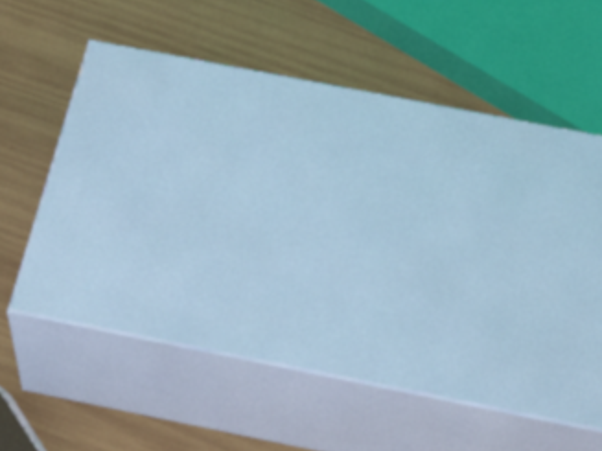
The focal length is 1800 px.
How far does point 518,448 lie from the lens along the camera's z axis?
482 millimetres

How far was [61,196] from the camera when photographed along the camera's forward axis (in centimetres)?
48.5

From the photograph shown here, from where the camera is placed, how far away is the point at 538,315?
476 mm

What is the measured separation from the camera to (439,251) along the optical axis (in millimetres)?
483

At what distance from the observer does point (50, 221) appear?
0.48 metres
